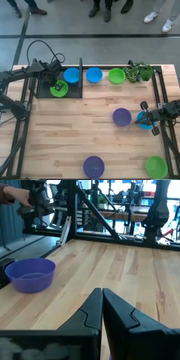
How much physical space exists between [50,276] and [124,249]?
39.3 centimetres

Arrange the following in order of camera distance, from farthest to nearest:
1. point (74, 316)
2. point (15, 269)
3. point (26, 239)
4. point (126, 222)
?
point (26, 239), point (126, 222), point (15, 269), point (74, 316)

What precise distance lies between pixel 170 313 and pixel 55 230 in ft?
2.229

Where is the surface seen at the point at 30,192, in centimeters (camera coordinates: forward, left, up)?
(51.5, 19.1, 24.7)

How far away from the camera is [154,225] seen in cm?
67.2

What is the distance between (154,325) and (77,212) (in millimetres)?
791

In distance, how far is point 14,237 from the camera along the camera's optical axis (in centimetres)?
329.0

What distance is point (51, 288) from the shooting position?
15.88 inches

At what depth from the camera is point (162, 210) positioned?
0.642m

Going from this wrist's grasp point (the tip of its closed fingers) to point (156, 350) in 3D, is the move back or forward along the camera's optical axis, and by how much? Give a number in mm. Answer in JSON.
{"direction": "back", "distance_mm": 68}

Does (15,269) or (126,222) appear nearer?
(15,269)

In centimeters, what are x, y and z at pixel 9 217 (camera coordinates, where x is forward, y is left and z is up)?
(308.7, 153.8, 101.1)

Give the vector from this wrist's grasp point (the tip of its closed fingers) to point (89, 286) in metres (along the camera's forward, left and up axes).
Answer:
(0.310, 0.013, -0.024)

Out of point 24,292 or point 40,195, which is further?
point 40,195

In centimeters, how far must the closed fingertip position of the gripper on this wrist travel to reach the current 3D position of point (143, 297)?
30.1

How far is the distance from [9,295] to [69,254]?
0.286 meters

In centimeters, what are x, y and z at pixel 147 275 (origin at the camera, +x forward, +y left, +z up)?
(48.4, -17.1, -1.6)

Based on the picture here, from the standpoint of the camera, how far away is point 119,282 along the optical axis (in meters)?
0.439

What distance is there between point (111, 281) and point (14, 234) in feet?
10.909

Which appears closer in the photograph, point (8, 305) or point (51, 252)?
point (8, 305)

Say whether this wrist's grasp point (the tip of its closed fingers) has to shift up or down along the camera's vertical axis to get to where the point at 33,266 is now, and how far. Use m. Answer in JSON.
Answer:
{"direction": "up", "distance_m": 0.029}

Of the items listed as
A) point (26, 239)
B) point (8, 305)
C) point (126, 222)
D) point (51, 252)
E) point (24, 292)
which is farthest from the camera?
point (26, 239)

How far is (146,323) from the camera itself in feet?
0.205

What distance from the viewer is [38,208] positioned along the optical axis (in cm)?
53.2

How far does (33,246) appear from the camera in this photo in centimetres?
319.9

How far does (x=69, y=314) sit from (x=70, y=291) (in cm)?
7.9

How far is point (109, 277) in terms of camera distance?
0.464 m
